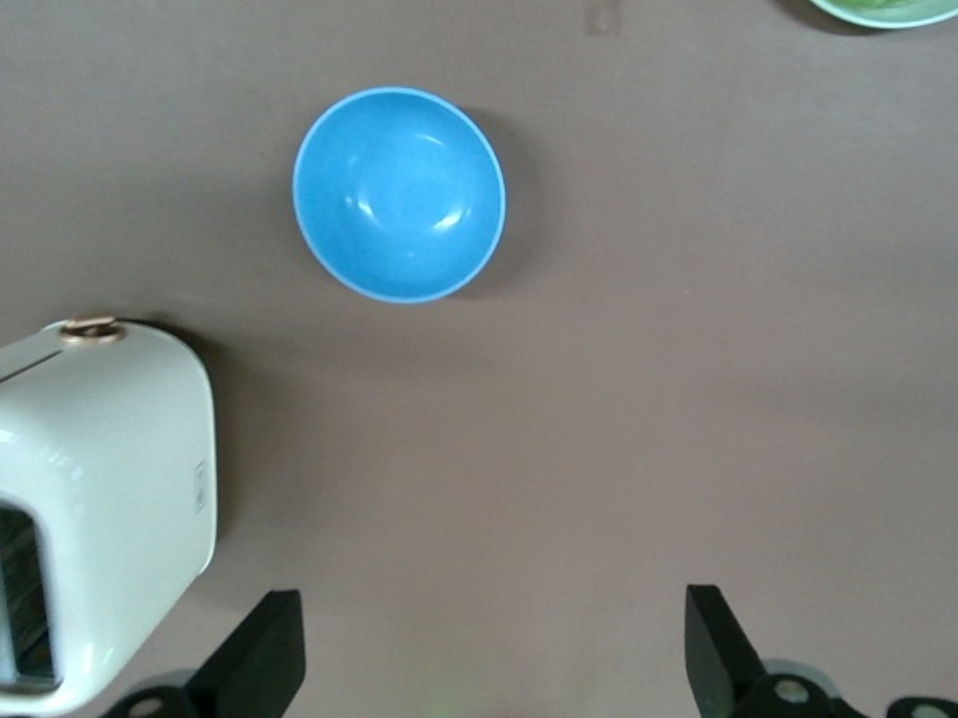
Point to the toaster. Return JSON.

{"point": [100, 517]}

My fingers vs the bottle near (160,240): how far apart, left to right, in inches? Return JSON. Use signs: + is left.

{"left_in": null}

